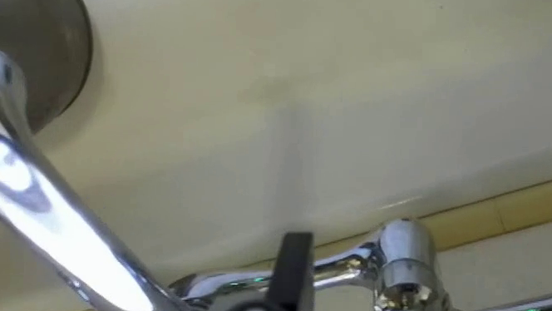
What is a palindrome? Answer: A palindrome is a word or phrase that reads the same forwards and backwards, such as "level".
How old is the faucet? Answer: Can't tell from the photo.
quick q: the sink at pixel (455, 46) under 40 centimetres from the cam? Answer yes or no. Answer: No.
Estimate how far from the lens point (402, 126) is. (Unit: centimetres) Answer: Approximately 51.4 centimetres.
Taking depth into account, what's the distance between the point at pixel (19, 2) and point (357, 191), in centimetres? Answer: Approximately 29.7 centimetres.
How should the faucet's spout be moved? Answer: Swing it gently sideways, without forcing it.
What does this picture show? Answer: It shows a close view of a shiny chrome faucet and a pale sink, with a dark rounded object at the upper left and a black part at the bottom edge.
